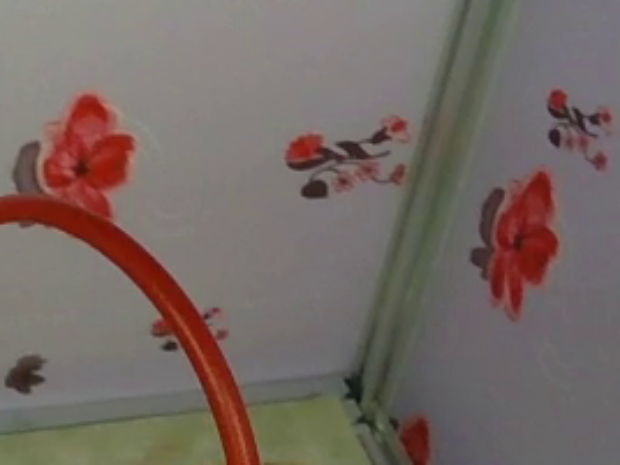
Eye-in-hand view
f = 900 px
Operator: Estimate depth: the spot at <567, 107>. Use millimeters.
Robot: 610 mm
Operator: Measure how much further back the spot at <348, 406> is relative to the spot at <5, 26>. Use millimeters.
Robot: 260 mm
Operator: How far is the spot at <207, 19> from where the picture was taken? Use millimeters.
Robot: 607 mm
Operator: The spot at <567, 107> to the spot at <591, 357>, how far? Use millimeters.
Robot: 164 mm
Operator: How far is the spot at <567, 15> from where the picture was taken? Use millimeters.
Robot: 601 mm
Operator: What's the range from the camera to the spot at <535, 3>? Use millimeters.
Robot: 628 mm
